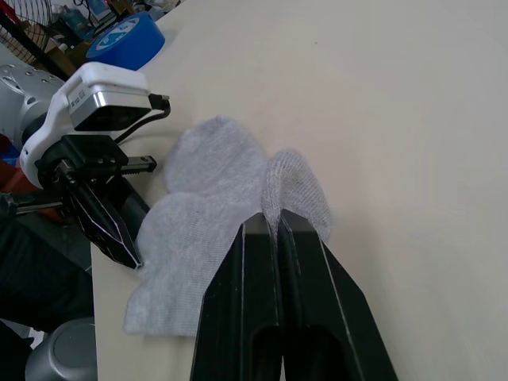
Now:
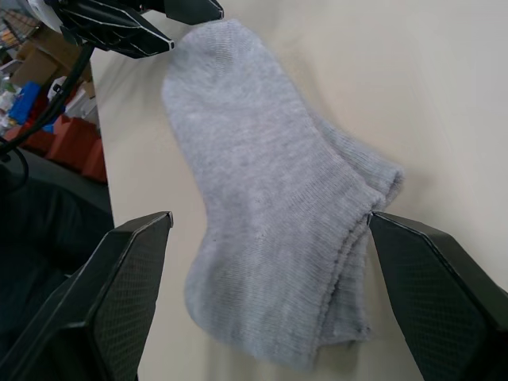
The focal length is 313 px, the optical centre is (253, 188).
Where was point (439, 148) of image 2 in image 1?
[355, 190]
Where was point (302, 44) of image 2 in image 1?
[269, 113]
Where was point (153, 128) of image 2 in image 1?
hidden
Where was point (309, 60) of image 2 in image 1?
[274, 125]
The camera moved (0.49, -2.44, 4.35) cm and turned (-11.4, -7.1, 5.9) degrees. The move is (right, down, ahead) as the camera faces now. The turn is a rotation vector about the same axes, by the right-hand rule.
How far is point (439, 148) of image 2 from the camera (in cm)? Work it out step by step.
In image 1: (355, 190)
Lens distortion: small
With the camera's turn undone = (355, 190) rotated by (11.4, 7.1, -5.9) degrees = (399, 112)
Shift in x = 399 - 439 = -40 px
Pixels from centre = 399 - 253 = 146 px
Depth = (focal length * move right - pixels from centre * move ahead) / shift = (313 * 0.49 - 146 * 4.35) / (-40) = (153.37 - 635.1) / (-40) = -481.73 / (-40) = 12.0 cm
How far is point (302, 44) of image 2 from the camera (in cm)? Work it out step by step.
In image 1: (269, 113)
Lens distortion: small
With the camera's turn undone = (269, 113) rotated by (11.4, 7.1, -5.9) degrees = (299, 38)
Shift in y = 38 - 44 = -6 px, too small to triangulate
Depth by eye ~ 19.1 cm
